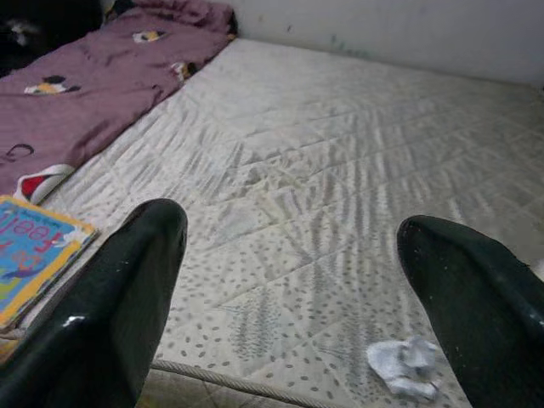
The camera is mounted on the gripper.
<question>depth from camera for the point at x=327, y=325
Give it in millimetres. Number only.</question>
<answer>460</answer>
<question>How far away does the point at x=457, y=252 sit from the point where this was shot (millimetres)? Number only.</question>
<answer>75</answer>
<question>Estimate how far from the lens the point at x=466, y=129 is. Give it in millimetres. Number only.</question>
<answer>977</answer>
